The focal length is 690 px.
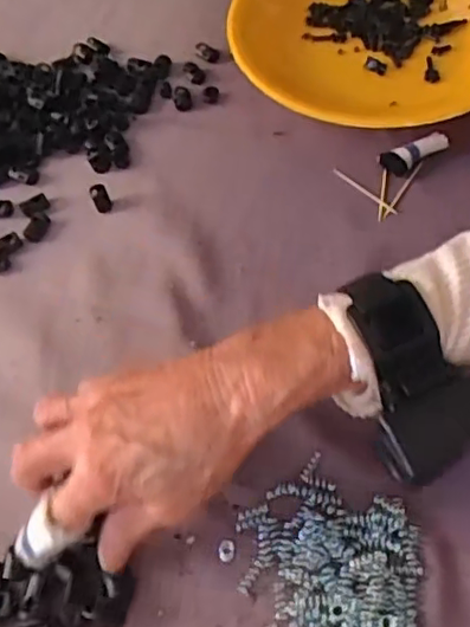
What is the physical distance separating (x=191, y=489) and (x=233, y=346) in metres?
0.067

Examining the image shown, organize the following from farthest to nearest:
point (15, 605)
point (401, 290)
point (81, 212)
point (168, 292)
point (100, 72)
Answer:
point (100, 72) > point (81, 212) > point (168, 292) > point (15, 605) > point (401, 290)

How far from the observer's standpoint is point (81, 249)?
0.483 meters

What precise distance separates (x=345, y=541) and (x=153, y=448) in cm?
11.5

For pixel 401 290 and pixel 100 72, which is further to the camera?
pixel 100 72

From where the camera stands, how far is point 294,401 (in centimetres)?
32.3

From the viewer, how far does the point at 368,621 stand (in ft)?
1.121

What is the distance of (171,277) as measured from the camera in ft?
1.503

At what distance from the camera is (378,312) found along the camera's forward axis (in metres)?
0.316

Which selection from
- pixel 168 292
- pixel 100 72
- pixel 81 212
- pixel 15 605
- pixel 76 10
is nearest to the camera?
pixel 15 605

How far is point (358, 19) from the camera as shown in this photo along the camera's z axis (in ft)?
1.816

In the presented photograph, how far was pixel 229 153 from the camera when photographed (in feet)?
1.680

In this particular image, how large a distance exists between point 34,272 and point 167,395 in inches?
7.76

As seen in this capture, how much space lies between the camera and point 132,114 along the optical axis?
544 millimetres

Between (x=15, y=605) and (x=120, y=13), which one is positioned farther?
(x=120, y=13)

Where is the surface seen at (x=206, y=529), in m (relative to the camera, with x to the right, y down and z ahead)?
(-0.013, 0.111, 0.379)

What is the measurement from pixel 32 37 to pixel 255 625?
19.87 inches

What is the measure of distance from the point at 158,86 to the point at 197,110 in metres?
0.040

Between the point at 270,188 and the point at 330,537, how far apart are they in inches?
9.56

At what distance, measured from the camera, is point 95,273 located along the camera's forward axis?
18.55 inches

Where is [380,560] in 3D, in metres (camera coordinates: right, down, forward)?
(0.073, 0.121, 0.356)

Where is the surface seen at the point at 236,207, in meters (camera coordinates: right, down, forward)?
(0.001, -0.076, 0.487)

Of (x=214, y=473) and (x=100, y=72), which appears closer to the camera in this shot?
(x=214, y=473)
